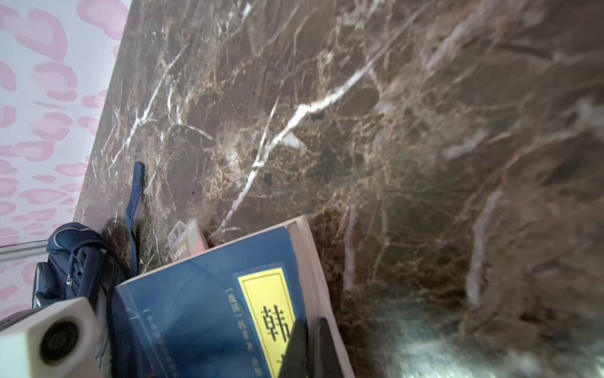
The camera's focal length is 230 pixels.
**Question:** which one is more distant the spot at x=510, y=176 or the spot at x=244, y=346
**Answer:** The spot at x=244, y=346

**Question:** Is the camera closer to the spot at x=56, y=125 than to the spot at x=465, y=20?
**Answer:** No

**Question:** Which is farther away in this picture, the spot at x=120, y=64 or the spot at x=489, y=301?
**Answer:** The spot at x=120, y=64

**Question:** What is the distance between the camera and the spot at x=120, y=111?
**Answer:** 33.9 cm

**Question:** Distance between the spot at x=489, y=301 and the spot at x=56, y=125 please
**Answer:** 65.0 cm

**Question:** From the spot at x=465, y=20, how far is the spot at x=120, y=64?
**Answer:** 41.7 cm

